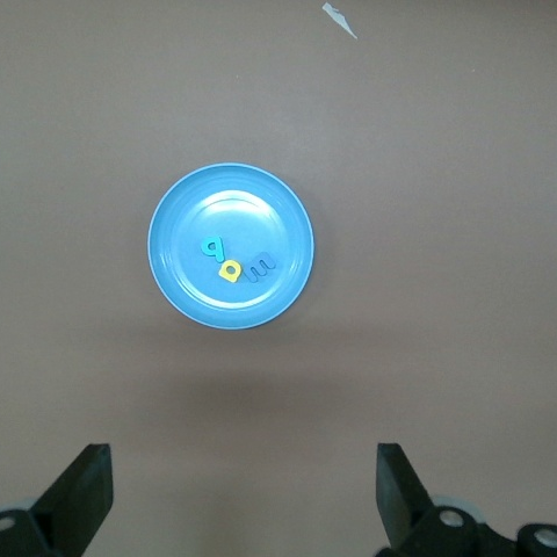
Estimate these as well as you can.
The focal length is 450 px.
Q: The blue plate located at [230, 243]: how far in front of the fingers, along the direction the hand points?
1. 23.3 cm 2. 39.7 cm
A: 2
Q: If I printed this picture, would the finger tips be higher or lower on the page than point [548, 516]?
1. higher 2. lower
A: 1
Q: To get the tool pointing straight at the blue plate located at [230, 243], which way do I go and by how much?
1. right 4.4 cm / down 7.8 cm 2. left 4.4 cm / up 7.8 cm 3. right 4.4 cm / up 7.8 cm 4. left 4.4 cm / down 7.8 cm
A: 2
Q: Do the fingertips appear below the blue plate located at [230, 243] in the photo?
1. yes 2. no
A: 1
